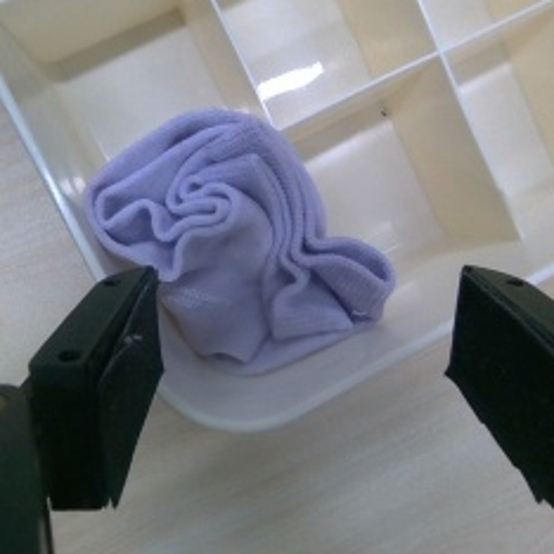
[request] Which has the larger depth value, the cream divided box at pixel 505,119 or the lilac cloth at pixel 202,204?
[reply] cream divided box
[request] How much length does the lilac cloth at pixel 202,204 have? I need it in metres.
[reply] 0.075
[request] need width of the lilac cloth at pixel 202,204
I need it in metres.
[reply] 0.051
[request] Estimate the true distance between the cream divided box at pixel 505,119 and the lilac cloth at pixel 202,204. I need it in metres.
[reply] 0.146
